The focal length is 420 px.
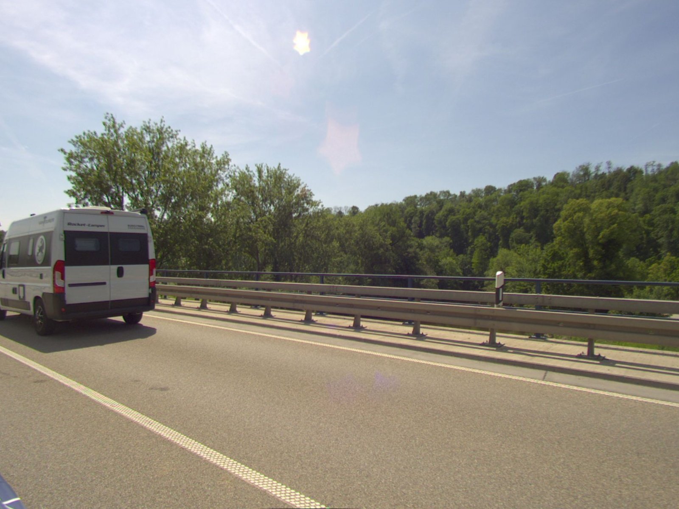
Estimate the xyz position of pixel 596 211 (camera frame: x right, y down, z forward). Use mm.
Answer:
(47031, -7686, 81173)

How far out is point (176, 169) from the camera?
42.8 meters

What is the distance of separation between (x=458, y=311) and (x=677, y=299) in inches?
106

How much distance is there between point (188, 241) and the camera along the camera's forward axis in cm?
812

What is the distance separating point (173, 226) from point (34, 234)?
3051 millimetres

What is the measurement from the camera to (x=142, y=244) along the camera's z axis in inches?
292

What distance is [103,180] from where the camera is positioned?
36.6 metres

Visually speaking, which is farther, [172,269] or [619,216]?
[619,216]

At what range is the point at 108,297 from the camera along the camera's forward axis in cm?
699

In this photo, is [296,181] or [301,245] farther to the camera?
[296,181]

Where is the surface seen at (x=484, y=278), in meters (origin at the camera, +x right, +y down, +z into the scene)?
(2.66, 0.42, 8.01)

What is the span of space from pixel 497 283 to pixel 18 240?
977cm

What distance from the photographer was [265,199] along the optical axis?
225ft

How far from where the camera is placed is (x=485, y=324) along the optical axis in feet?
21.7

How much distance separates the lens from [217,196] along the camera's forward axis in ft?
146

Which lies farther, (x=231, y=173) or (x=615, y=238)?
(x=615, y=238)

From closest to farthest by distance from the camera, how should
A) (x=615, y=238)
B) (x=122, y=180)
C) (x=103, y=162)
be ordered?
(x=122, y=180) < (x=103, y=162) < (x=615, y=238)

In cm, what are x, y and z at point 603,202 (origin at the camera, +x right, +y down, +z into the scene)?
(4958, -941, 8314)

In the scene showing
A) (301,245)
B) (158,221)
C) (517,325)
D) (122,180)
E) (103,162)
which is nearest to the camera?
(517,325)

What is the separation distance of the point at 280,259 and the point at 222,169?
69.3ft

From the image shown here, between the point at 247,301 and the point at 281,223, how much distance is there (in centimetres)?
5649

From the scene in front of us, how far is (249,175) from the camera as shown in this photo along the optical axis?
69739mm

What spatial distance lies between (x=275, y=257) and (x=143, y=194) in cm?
2969
